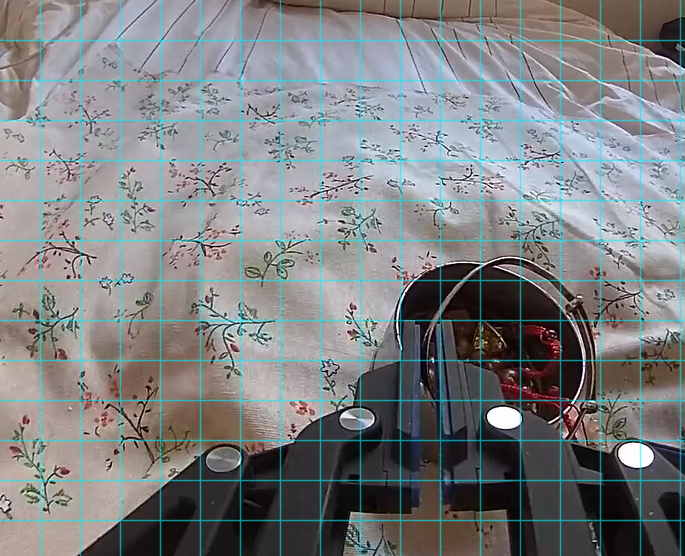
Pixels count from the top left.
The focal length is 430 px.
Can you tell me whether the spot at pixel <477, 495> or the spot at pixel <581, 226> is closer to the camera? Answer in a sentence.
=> Comparing the spot at pixel <477, 495> and the spot at pixel <581, 226>, the smaller distance from the camera belongs to the spot at pixel <477, 495>.
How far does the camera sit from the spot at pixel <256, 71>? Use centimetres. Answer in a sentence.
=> Looking through the camera, the spot at pixel <256, 71> is about 50.7 centimeters away.
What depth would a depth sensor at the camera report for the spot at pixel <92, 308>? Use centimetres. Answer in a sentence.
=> The spot at pixel <92, 308> has a depth from the camera of 23.4 centimeters.
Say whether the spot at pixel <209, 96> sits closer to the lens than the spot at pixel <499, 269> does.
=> no
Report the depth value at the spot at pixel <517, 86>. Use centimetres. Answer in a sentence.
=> The camera's distance to the spot at pixel <517, 86> comes out to 53.0 centimeters.
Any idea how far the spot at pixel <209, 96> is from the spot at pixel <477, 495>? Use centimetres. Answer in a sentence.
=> The direct distance between the spot at pixel <209, 96> and the spot at pixel <477, 495> works out to 45.9 centimeters.
